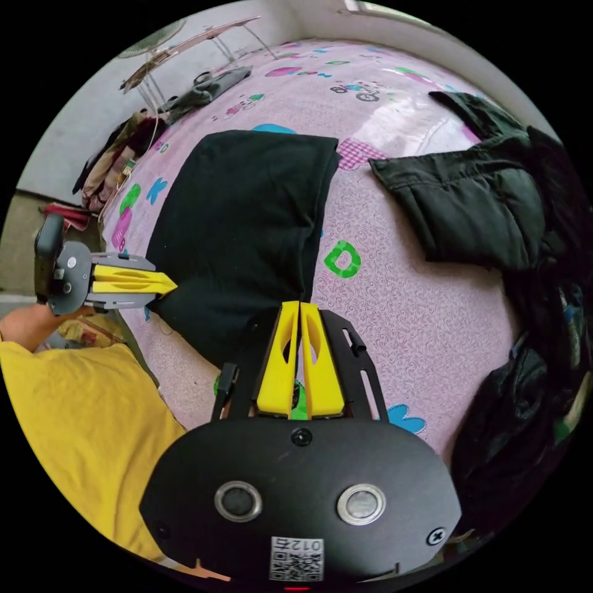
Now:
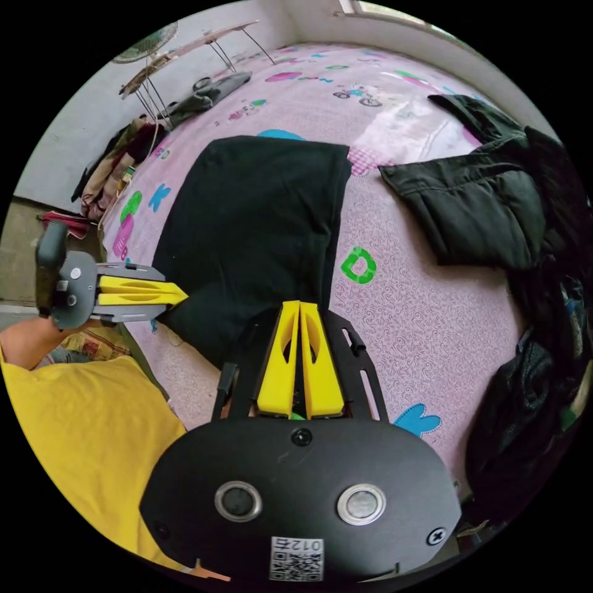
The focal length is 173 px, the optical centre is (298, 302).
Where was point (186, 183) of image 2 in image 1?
[180, 176]
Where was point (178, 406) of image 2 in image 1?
[167, 393]
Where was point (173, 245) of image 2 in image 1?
[165, 237]
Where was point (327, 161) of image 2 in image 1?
[314, 154]
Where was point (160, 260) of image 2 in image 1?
[153, 251]
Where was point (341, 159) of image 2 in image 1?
[328, 151]
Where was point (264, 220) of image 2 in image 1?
[249, 212]
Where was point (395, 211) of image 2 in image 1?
[384, 205]
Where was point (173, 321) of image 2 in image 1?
[162, 310]
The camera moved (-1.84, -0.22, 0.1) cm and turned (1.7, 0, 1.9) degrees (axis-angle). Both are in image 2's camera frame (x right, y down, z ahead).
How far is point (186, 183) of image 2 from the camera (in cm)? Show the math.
Same point in image 1: (180, 176)
Lens distortion: too large to triangulate
Estimated depth ≈ 18.0 cm
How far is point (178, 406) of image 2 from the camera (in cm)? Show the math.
Same point in image 1: (167, 393)
Lens distortion: too large to triangulate
Estimated depth ≈ 20.5 cm
